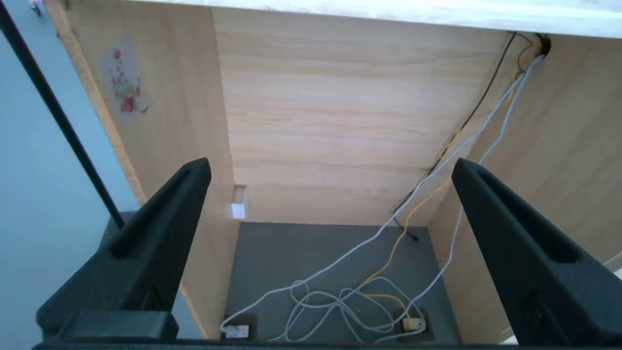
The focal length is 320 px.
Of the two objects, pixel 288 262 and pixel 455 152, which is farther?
pixel 288 262

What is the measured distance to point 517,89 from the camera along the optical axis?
2.545ft

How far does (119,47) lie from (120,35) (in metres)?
0.01

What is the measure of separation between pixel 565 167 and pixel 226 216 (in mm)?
811

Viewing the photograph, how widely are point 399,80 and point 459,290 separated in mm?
670

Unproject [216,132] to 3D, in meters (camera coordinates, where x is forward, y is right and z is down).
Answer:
(0.752, -0.206, -0.138)

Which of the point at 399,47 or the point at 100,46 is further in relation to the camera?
the point at 399,47

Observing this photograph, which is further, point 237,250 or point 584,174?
point 237,250

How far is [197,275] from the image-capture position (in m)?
0.66

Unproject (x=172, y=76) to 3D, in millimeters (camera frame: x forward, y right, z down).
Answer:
(471, -192, -169)

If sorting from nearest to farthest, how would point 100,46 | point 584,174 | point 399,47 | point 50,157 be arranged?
point 100,46, point 584,174, point 399,47, point 50,157

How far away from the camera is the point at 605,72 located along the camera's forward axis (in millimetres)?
578

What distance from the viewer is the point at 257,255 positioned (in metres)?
1.11

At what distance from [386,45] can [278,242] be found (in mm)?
711

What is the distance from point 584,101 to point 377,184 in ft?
1.84

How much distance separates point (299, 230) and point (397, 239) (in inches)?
14.08

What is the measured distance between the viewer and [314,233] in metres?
1.18

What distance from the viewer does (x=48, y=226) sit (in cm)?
108.0

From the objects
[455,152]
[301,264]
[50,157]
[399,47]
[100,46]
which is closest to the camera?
[100,46]

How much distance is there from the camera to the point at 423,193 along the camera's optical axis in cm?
110.4

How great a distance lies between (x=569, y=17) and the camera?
23.9 centimetres

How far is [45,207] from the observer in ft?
3.66

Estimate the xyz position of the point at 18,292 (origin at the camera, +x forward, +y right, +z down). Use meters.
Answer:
(1.011, -0.859, 0.291)
